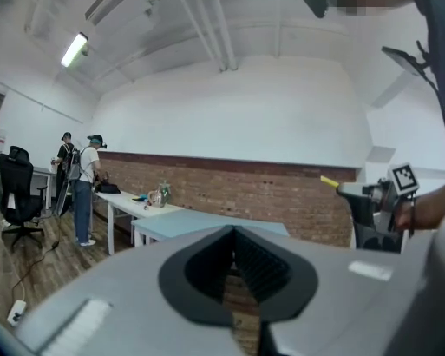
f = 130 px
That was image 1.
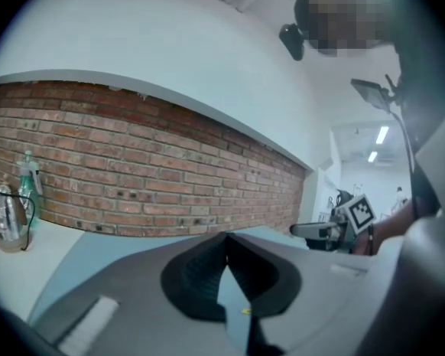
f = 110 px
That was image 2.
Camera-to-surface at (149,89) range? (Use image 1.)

1.92 meters

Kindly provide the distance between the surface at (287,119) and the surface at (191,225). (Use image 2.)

1.04 meters

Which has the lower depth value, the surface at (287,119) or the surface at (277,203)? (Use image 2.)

the surface at (287,119)

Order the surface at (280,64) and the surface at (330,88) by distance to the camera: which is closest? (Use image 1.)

the surface at (330,88)

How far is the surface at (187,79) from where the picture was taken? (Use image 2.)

0.39 meters

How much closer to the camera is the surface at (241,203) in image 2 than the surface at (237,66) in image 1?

0.70 meters

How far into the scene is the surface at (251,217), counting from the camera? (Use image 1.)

1.43 meters

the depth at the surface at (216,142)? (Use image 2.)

0.65 meters

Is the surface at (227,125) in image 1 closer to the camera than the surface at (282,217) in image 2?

no

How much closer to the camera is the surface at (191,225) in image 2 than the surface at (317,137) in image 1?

0.56 meters

